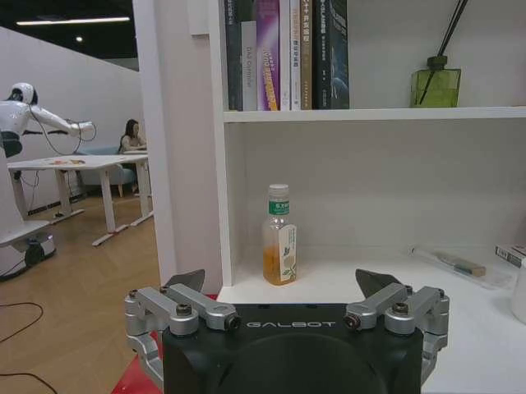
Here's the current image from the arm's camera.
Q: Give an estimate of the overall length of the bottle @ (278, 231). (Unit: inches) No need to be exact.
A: Maybe 8 inches.
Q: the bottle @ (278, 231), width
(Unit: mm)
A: That'd be about 64 millimetres.
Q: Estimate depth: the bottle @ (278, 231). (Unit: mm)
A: Somewhere near 634 millimetres.
